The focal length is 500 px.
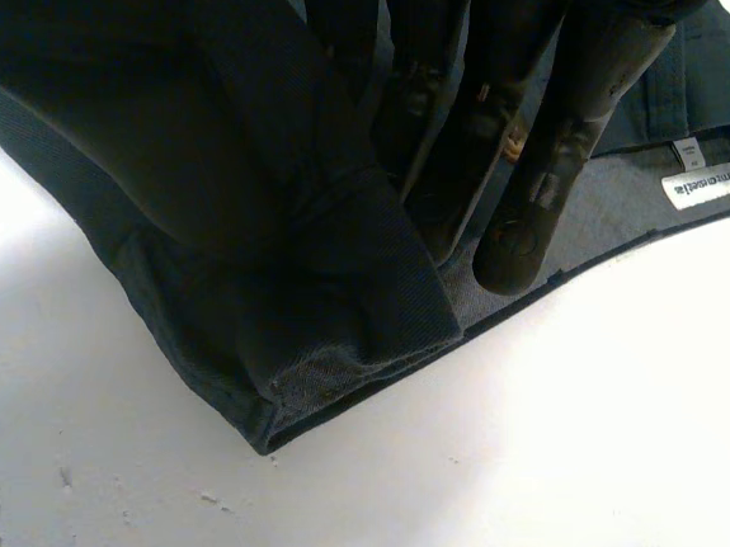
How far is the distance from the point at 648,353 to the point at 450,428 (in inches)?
3.69

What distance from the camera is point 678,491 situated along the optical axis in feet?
0.578

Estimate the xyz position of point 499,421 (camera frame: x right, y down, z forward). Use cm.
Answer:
(4.2, 4.7, 15.8)

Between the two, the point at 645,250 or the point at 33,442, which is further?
the point at 645,250

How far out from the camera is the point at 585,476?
165 millimetres

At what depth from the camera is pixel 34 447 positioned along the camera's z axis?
0.107m

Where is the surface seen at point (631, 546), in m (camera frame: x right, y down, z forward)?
(0.088, 0.090, 0.165)

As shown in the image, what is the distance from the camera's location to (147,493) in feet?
0.368

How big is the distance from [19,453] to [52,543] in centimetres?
2.1

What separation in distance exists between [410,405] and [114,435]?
7.9 cm

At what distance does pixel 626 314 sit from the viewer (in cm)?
19.5

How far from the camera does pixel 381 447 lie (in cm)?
14.0

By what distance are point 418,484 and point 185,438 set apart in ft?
0.216

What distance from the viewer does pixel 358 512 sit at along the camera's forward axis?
0.132 meters

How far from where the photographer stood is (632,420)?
178 millimetres

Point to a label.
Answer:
(706, 183)

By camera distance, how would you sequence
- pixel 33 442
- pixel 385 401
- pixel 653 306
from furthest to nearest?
pixel 653 306 > pixel 385 401 > pixel 33 442

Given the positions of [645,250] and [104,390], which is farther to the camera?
[645,250]
